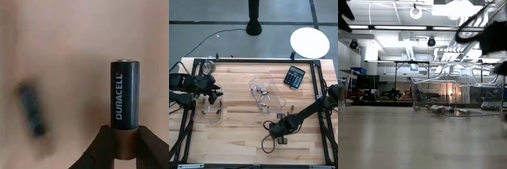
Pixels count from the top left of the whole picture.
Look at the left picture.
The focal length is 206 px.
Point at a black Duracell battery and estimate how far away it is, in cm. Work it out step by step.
Pixel: (124, 100)
Opposite edges: (125, 59), (125, 159)
Apparent size = 159 - 59 = 100 px
Actual size ≈ 4.7 cm
Depth = focal length * actual size / apparent size = 206 * 4.7 / 100 = 9.7 cm
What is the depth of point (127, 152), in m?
0.097
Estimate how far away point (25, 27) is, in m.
0.112
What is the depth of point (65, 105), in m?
0.120
